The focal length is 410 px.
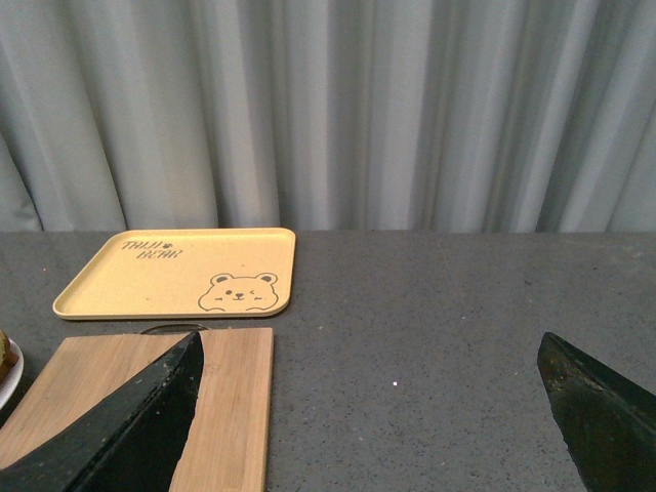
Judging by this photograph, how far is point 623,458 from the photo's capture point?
7.5 cm

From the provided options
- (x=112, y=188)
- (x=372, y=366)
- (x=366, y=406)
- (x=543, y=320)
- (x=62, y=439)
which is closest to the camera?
(x=62, y=439)

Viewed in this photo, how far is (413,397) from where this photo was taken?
412mm

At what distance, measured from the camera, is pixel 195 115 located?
64.3 cm

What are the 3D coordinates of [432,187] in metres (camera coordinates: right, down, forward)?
(0.183, -0.113, 0.724)

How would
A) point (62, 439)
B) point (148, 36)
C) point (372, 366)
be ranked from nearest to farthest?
point (62, 439)
point (372, 366)
point (148, 36)

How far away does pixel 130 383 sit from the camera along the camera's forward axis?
0.257 feet

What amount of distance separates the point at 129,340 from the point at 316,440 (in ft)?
0.82

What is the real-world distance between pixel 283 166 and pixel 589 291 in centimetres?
51.0

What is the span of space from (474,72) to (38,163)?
0.72m

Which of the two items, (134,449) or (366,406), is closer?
(134,449)

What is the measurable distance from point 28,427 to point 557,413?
1.472 feet

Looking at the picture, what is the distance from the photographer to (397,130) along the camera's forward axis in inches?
25.79

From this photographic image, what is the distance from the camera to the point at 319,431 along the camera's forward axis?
14.95 inches

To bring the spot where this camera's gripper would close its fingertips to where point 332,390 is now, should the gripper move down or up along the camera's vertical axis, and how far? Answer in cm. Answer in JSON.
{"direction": "down", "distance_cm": 12.1}

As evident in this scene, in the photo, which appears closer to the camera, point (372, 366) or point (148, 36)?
point (372, 366)

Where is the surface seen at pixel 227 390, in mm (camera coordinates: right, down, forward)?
(-100, 136, 399)

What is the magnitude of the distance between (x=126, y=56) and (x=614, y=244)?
0.82 meters

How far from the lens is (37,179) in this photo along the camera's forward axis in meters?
0.69

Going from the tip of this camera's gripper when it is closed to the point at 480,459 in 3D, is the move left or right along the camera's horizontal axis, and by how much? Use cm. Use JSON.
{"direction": "right", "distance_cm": 12.4}

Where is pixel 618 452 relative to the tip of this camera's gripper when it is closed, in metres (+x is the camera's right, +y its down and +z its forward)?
(0.046, 0.015, -0.025)

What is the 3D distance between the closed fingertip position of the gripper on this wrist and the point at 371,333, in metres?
0.40

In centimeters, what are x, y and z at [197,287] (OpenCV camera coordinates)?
(-18.7, 5.2, 58.1)

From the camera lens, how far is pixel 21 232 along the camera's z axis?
0.74 meters

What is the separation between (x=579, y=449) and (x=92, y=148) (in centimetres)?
74.7

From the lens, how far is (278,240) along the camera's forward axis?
0.70 meters
